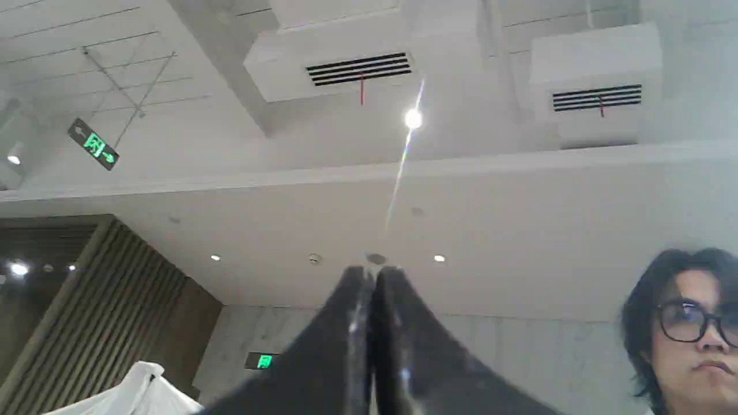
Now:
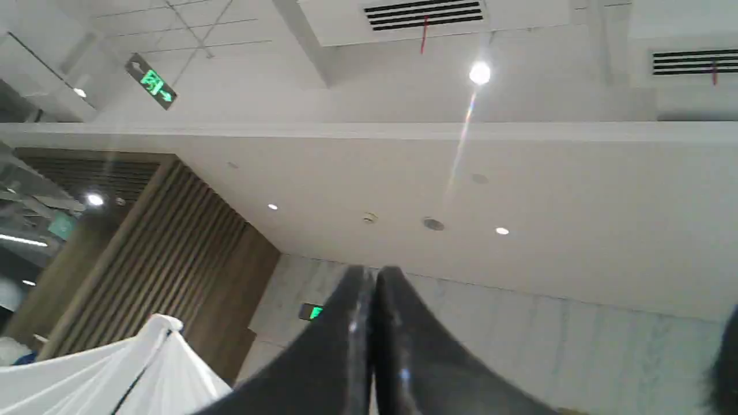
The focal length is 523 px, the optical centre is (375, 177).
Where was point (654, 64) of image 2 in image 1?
[553, 103]
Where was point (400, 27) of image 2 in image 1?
[339, 82]
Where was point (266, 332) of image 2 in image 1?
[212, 387]
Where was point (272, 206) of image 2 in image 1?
[215, 257]
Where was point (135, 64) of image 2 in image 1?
[77, 129]
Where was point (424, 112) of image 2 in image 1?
[362, 155]
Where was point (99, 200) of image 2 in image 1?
[23, 269]
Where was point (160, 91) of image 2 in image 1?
[103, 153]
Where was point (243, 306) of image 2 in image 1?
[188, 363]
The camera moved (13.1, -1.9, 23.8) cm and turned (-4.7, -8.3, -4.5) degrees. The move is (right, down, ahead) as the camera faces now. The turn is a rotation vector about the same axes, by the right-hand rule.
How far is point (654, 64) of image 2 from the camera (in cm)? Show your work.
Same point in image 1: (553, 103)
Lens distortion: small
Without the rotation = (553, 103) rotated by (4.7, 8.3, 4.5) degrees = (654, 71)
Parallax in y = 71 - 64 = 7 px, too small to triangulate
Estimated depth ~ 204.2 cm
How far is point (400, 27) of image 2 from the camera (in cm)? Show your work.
Same point in image 1: (339, 82)
Lens distortion: small
Without the rotation = (339, 82) rotated by (4.7, 8.3, 4.5) degrees = (424, 37)
Parallax in x = 424 - 400 = 24 px
Pixels from centre = 424 - 375 = 49 px
Depth = (focal length * move right - pixels from centre * move ahead) / parallax = (523 * 13.1 - 49 * 23.8) / 24 = (6851.3 - 1166.2) / 24 = 5685.1 / 24 = 236.9 cm
